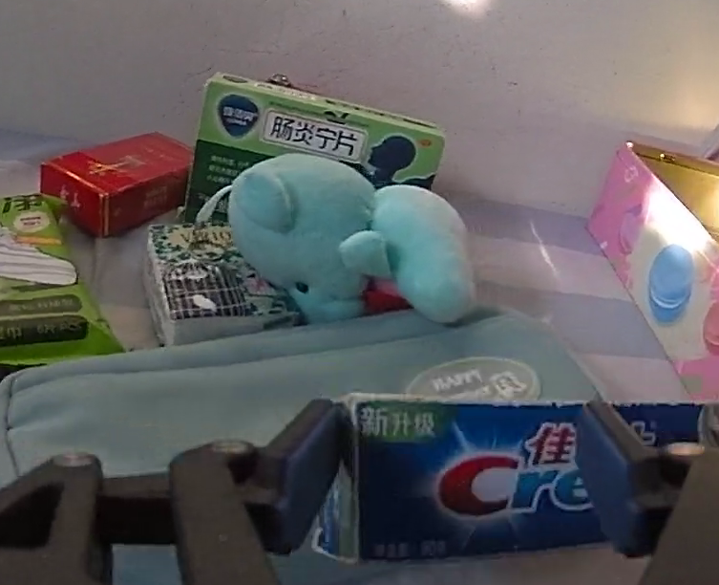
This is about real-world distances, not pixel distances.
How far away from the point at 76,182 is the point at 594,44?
349 mm

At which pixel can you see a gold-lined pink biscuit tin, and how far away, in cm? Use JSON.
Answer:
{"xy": [677, 268], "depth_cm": 37.6}

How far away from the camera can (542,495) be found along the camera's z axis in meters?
0.145

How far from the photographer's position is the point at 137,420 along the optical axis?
0.213 metres

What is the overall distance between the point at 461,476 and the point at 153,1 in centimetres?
37.0

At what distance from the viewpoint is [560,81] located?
1.550 feet

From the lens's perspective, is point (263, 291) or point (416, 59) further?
point (416, 59)

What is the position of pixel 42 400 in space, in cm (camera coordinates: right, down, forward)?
(-10.2, 3.5, 21.2)

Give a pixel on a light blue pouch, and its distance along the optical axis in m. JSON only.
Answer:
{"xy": [247, 392], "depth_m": 0.238}

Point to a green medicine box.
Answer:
(305, 143)

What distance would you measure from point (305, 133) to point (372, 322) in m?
0.116

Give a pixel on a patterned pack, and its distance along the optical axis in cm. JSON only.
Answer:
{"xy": [200, 287], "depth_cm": 29.6}

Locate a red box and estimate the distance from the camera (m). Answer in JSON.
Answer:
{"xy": [117, 182], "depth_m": 0.351}

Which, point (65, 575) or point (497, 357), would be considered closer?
point (65, 575)

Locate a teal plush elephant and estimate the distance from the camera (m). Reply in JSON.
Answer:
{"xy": [333, 249], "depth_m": 0.283}

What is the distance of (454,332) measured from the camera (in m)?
0.284

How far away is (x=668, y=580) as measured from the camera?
0.066 meters

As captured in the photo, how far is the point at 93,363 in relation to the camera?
234 millimetres

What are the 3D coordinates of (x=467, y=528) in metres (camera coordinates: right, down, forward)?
(0.021, 0.049, 0.142)

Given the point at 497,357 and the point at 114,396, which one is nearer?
the point at 114,396

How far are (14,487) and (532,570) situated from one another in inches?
7.69

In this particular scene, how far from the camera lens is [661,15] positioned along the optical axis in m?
0.449

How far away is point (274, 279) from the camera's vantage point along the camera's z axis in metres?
0.300
